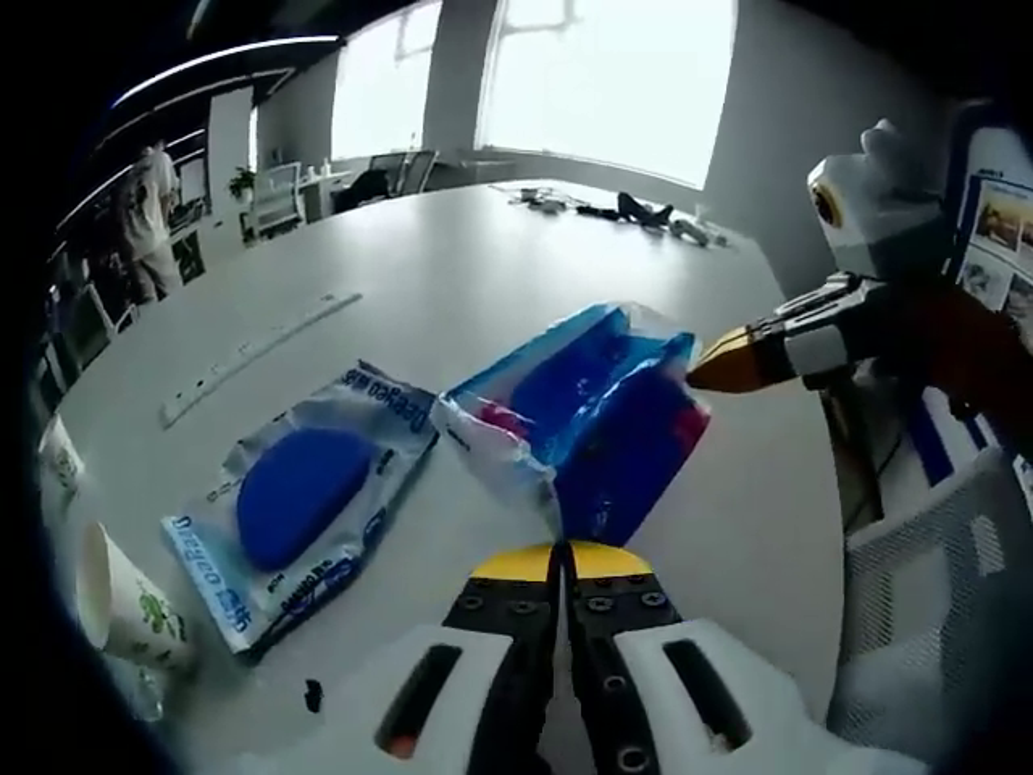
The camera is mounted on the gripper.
1. Relative to the blue plastic pack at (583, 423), is the long white strip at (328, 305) on the left or the right in the image?
left
2. Does moving the long white strip to where the blue plastic pack is mean moving it farther from the camera or closer to the camera?
closer
3. Image-space vertical direction needed to move the blue plastic pack onto the long white strip: up or down?
up
4. Is the blue plastic pack too broad to fit between fingers with a 8in opening? Yes or no?
no
